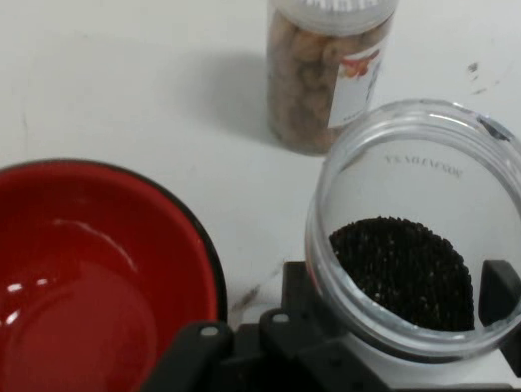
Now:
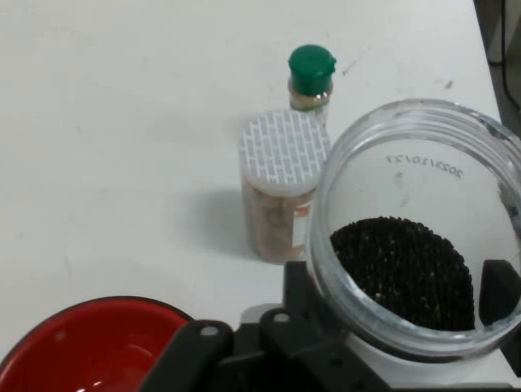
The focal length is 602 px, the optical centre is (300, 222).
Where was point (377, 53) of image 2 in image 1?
out of view
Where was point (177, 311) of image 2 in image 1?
[159, 189]
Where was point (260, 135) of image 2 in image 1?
out of view
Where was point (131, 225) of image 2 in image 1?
[115, 84]
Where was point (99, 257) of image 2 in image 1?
[68, 120]
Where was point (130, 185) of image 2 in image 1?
[120, 34]
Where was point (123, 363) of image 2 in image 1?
[81, 257]
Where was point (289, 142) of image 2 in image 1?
out of view
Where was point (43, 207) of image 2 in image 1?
[3, 49]
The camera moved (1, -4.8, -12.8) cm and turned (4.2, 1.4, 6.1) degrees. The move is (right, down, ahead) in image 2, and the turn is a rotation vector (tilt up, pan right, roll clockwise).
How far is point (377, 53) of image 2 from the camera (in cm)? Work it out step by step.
In image 1: out of view, so can't triangulate
Depth ≈ 62.3 cm
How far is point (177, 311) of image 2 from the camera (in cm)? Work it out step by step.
In image 1: (159, 189)
Lens distortion: small
With the camera's turn undone = (159, 189) rotated by (-4.2, -1.4, -6.1) degrees = (143, 249)
Parallax in y = 249 - 311 = -62 px
Pixels from centre = 249 - 222 = 27 px
Depth = (focal length * move down - pixels from centre * move ahead) / parallax = (602 * (-4.8) - 27 * (-12.8)) / (-62) = (-2889.6 - (-345.6)) / (-62) = -2544 / (-62) = 41.0 cm
